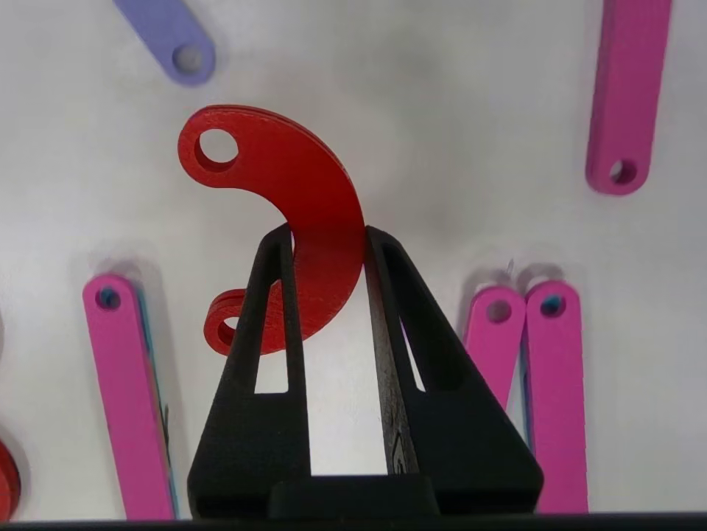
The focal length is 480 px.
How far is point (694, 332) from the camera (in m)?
0.186
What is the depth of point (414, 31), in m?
0.161
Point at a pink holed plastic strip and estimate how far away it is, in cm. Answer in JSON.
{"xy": [112, 304], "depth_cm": 18.4}
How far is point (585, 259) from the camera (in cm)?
18.0
